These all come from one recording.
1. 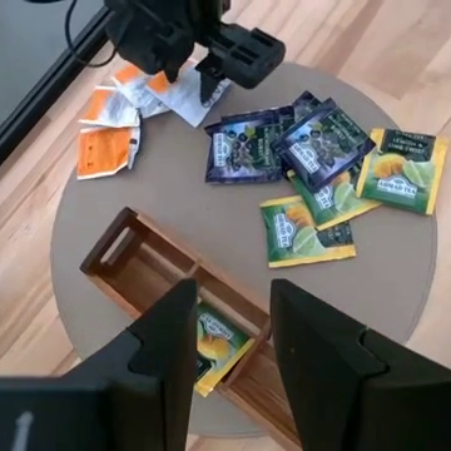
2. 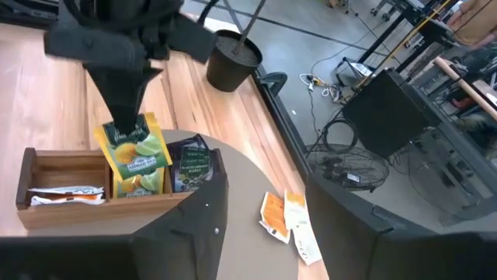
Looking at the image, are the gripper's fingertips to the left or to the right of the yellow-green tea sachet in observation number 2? right
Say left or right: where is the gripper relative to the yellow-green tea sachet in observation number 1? left
